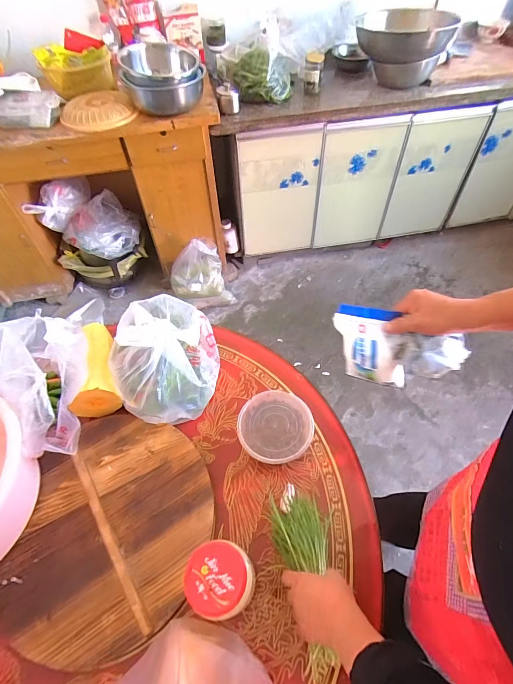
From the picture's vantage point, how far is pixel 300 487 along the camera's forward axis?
0.67m

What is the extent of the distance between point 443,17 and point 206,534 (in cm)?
197.3

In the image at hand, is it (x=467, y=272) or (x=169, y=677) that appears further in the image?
(x=467, y=272)

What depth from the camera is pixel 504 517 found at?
1.005 feet

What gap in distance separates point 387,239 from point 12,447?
1.92m

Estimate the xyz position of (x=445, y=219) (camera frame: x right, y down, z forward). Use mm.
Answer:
(1031, -671, 1933)

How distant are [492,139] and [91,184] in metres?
1.84

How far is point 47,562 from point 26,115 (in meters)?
1.30

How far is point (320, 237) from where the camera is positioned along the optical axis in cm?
185.2

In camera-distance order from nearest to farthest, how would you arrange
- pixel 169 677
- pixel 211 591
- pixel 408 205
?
1. pixel 169 677
2. pixel 211 591
3. pixel 408 205

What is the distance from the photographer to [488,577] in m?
0.29

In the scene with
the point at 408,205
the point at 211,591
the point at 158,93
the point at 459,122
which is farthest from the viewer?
the point at 408,205

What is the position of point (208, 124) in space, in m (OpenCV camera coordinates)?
(-0.169, -0.766, 1.248)

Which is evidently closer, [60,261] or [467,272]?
[60,261]

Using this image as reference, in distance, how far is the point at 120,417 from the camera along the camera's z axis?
0.75 metres

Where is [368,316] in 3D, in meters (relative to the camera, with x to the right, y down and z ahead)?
(0.176, -0.040, 0.557)

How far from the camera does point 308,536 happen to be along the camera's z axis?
1.826 feet

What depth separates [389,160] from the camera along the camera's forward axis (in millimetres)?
1591

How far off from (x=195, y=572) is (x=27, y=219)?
1.60 meters

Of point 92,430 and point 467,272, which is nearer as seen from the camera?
point 92,430

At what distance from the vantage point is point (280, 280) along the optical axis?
6.281 feet

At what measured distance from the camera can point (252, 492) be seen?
0.66 meters

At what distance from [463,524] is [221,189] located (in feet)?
6.32
